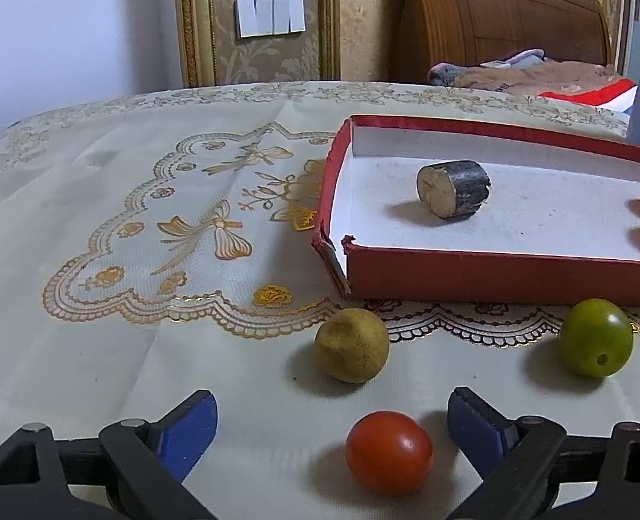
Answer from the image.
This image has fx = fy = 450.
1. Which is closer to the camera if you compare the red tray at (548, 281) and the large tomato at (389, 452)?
large tomato
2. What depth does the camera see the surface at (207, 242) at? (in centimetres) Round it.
25
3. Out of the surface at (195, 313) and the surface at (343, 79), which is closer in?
surface at (195, 313)
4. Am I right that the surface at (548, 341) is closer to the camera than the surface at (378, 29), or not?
Yes.
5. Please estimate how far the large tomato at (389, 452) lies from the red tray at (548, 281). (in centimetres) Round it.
12
